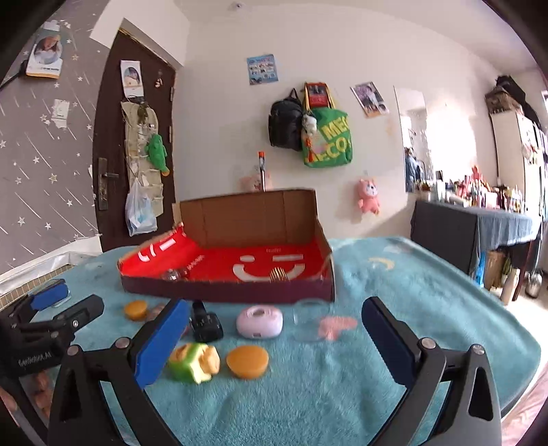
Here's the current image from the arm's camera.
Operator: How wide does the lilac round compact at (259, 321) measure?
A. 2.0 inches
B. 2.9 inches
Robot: A. 2.0 inches
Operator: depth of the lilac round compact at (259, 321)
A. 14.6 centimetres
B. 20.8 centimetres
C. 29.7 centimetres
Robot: B. 20.8 centimetres
